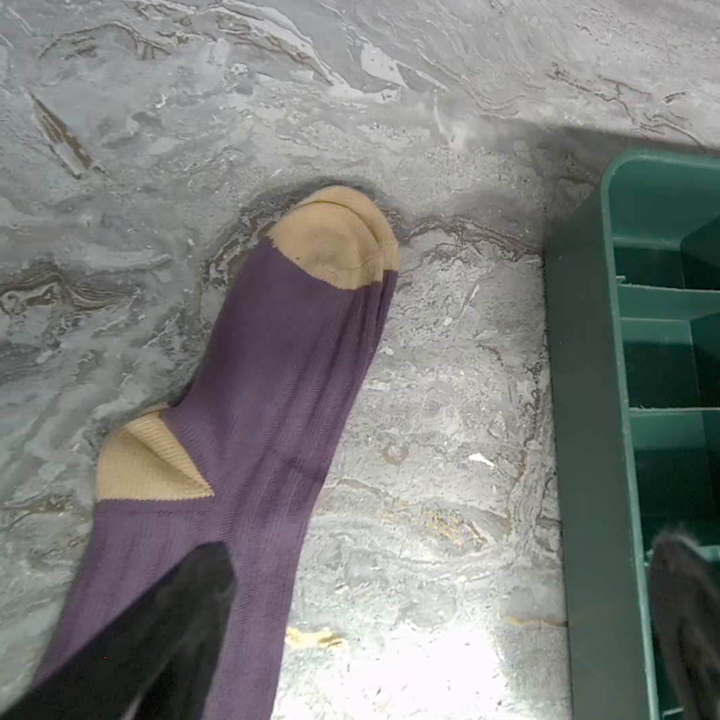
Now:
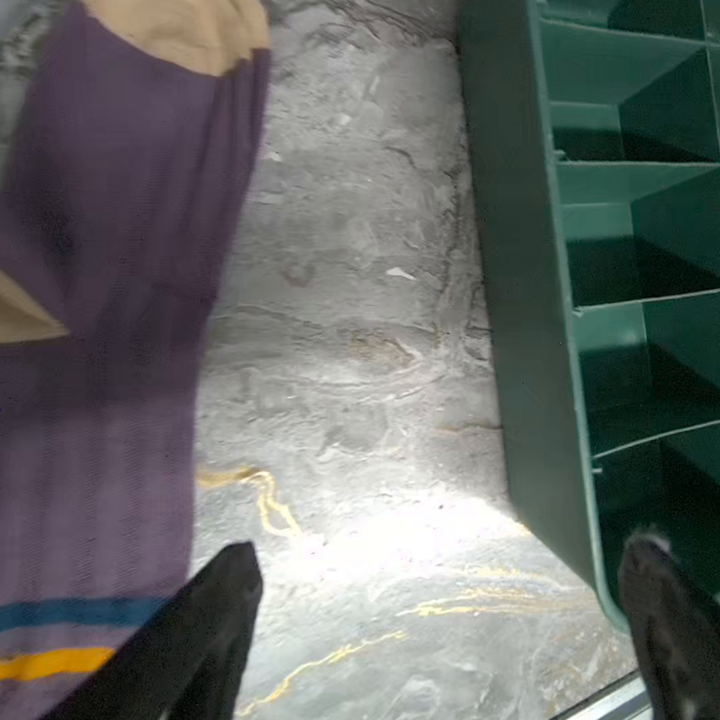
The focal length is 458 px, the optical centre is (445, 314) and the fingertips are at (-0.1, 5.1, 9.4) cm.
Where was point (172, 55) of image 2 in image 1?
[325, 275]
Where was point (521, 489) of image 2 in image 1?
[580, 697]
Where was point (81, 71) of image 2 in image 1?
[261, 287]
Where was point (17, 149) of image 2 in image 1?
[206, 345]
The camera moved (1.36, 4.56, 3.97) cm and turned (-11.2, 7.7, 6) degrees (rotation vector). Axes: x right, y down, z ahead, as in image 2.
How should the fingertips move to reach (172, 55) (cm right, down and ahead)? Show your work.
Same point in image 1: (325, 275)
Lens distortion: small, but non-square pixels can throw off triangulation
Estimated depth ≈ 20.4 cm
Right of the camera ≈ -12.2 cm
Down from the camera ≈ -10.7 cm
Offset = (right, down, depth) − fingertips = (-12.2, -10.7, 20.4) − (-0.1, 5.1, 9.4) = (-12.1, -15.8, 11.0) cm
Would the fingertips close on that exact spot? no
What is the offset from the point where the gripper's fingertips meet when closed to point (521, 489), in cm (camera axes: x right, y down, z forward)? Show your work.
Same point in image 1: (580, 697)
Lens distortion: small, but non-square pixels can throw off triangulation
Estimated depth ≈ 23.3 cm
Right of the camera ≈ 3.9 cm
Down from the camera ≈ 8.3 cm
Offset = (right, down, depth) − fingertips = (3.9, 8.3, 23.3) − (-0.1, 5.1, 9.4) = (4.0, 3.2, 13.9) cm
Would the fingertips close on that exact spot? no
